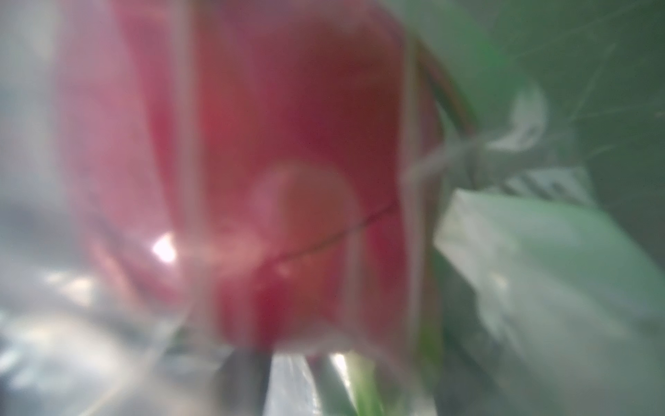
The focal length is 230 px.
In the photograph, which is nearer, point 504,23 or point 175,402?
point 175,402

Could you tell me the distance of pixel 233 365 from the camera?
7.2cm

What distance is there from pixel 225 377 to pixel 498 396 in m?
0.077

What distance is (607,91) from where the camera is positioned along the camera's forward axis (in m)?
0.072

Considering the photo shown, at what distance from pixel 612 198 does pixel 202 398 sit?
133mm

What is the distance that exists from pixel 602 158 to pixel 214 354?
137 mm

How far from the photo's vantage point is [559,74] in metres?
0.078

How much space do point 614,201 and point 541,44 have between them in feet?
0.177

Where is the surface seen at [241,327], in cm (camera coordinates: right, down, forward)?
(-3.3, 3.8, 7.6)

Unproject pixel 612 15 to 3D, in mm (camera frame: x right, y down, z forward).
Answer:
(84, -54, 72)

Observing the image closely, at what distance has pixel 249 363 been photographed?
74mm

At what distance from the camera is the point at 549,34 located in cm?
7.9

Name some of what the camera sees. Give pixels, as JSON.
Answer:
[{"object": "fruit", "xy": [288, 161]}]

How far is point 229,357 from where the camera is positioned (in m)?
0.075

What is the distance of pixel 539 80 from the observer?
3.19 inches

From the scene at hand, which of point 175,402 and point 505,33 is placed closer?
point 175,402

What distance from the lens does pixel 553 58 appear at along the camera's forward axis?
79 millimetres
